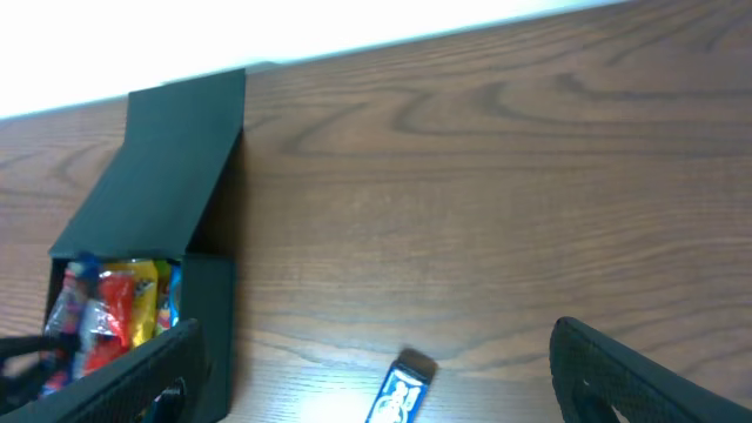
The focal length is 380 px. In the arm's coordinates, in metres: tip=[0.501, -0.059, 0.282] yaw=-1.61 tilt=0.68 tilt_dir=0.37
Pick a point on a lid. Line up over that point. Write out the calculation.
Lid: pixel (136, 217)
Going straight down, the gripper lands at: (466, 299)
Error right in the image ≈ -0.358 m
Error up in the image ≈ 0.085 m
Image right, in the arm's axes = (cos(yaw), sin(yaw)) = (cos(-1.61), sin(-1.61)) = (-0.039, -0.999)
Image up, in the arm's axes = (-sin(yaw), cos(yaw)) = (0.999, -0.039)
Move = error right × image right + error up × image up = -0.358 × (-0.039, -0.999) + 0.085 × (0.999, -0.039) = (0.099, 0.354) m
New position = tip + move = (0.501, -0.059) + (0.099, 0.354) = (0.600, 0.295) m
Length of the move = √(0.099² + 0.354²) = 0.368 m
Already lined up (within 0.02 m)? 0.368 ≥ 0.02, so no
